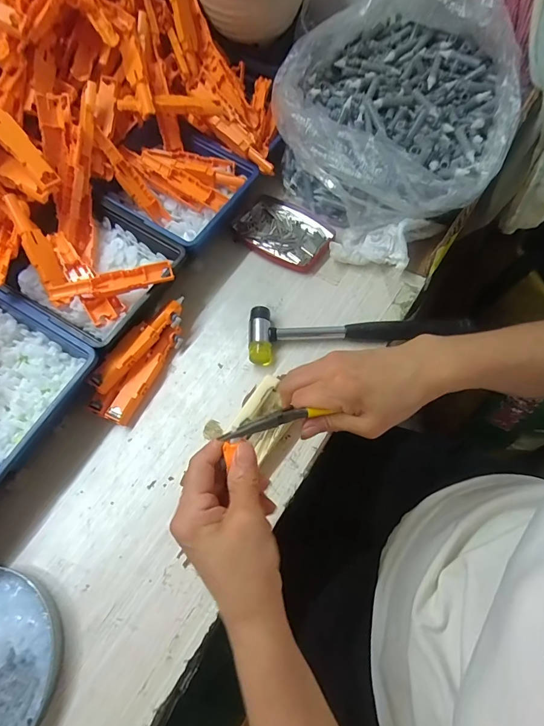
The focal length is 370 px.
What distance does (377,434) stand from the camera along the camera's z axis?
264 mm

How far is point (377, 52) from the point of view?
1.588ft

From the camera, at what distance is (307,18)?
1.586 feet

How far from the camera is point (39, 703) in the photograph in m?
0.285

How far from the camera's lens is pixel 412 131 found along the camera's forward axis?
1.432 feet

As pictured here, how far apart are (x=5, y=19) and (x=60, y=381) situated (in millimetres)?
352

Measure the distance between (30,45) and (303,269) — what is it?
0.366 metres

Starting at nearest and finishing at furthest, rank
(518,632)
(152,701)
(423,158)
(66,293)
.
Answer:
(518,632) → (152,701) → (66,293) → (423,158)

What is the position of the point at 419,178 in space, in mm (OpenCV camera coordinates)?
(154, -192, 396)

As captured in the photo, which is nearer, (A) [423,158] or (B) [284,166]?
(A) [423,158]

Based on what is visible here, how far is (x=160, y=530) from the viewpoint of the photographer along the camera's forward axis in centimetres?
33.9

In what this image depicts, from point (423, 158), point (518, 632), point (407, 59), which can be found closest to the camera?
point (518, 632)

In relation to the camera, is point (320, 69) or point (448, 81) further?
point (320, 69)

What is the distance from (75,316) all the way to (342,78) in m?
0.446

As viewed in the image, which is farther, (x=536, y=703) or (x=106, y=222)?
(x=106, y=222)

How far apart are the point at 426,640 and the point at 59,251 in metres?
0.493

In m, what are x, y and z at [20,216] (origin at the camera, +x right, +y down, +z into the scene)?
(-0.258, -0.150, 0.384)

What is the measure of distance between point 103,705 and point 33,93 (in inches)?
22.18

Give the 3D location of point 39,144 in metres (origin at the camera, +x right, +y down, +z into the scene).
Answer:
(-0.249, -0.234, 0.401)

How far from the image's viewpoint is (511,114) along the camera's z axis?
0.386 metres

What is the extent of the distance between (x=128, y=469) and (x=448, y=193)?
427 millimetres

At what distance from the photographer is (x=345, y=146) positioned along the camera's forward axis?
41.7 centimetres

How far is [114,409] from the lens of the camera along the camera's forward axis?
375 mm
